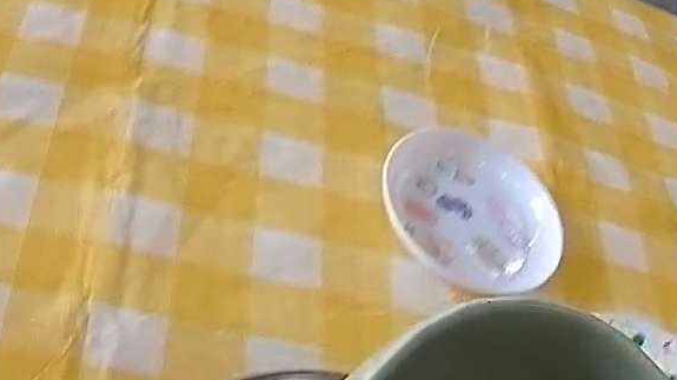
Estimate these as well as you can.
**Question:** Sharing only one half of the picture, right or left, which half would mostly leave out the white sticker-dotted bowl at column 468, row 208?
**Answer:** left

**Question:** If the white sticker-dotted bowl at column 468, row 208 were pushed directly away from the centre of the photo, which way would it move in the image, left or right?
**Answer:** right

